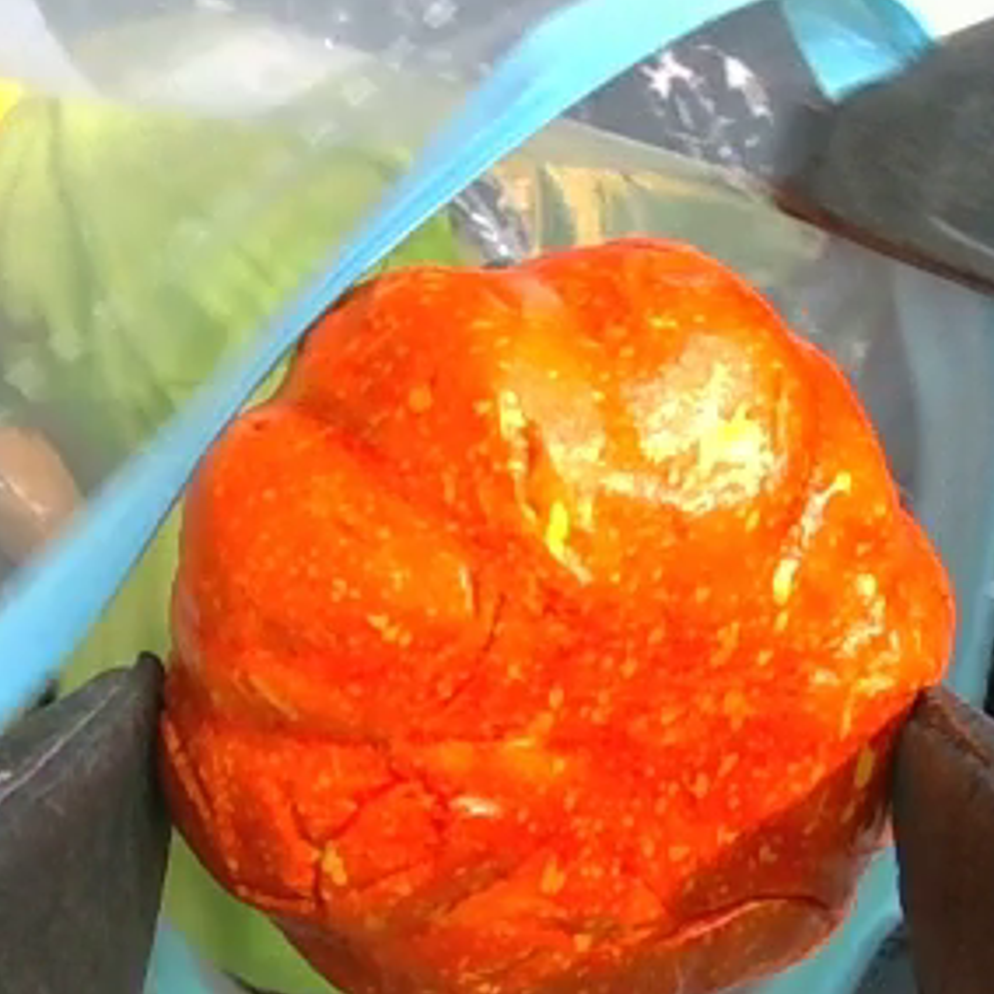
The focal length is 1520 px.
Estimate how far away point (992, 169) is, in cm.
14.6
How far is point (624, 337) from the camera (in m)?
0.13
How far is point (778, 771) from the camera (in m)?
0.13
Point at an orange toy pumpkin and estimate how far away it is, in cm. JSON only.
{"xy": [572, 614], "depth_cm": 12.2}
